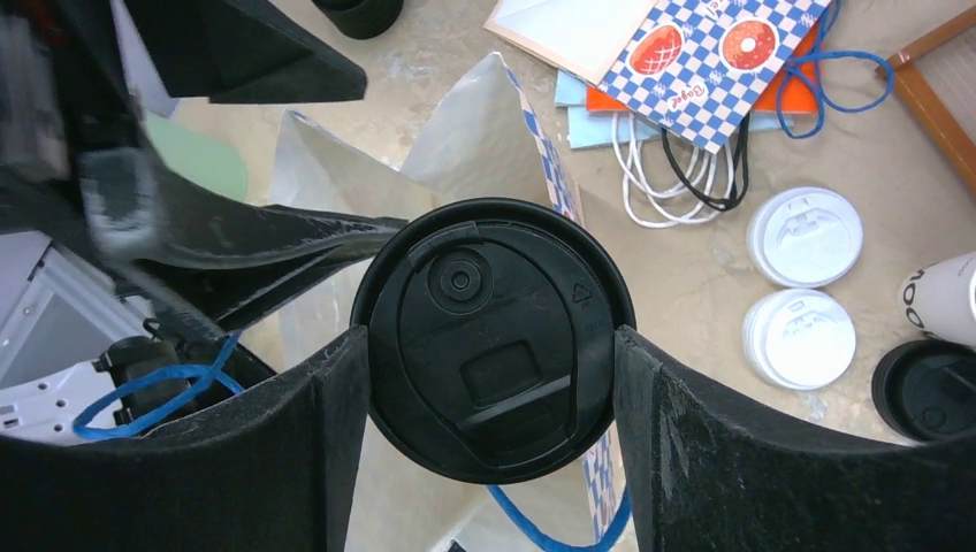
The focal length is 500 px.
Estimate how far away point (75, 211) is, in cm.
11.7
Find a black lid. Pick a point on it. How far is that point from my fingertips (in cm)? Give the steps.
Where the fingertips would meet: at (491, 335), depth ~ 15.0 cm
Black lid: at (493, 305), depth ~ 14.1 cm
Forward = object depth - fingertip depth = 14.1 - 15.0 = -0.9 cm
Right of the fingertips ~ 0.0 cm
Down from the fingertips ~ -0.9 cm
Distance = sqrt(forward**2 + right**2 + down**2) = sqrt((-0.9)**2 + 0.0**2 + (-0.9)**2) = 1.3 cm
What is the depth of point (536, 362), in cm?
14.2
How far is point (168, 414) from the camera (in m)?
0.431
